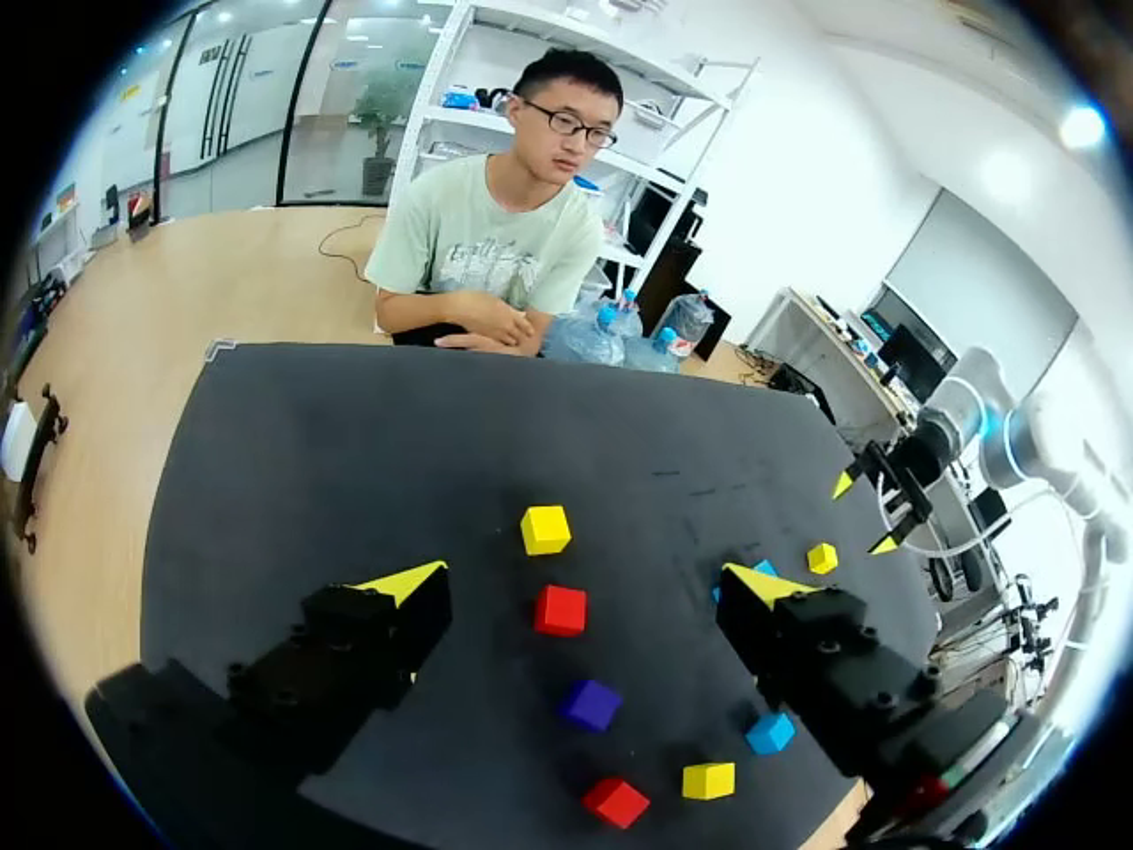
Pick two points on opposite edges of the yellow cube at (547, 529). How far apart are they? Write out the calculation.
True size ≈ 3.7 cm
Edge pixels: (523, 532), (569, 528)
Size in pixels = √((569 − 523)² + (532 − 528)²) = 46 px
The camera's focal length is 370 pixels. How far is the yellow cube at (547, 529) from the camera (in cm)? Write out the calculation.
Depth = focal length × true size / size in pixels = 370 × 3.7 / 46 = 29.8 cm
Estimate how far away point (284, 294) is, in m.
1.393
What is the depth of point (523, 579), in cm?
27.8
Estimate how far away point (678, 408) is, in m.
0.534
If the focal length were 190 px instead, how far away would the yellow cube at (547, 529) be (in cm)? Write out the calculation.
Depth = focal length × true size / size in pixels = 190 × 3.7 / 46 = 15.3 cm
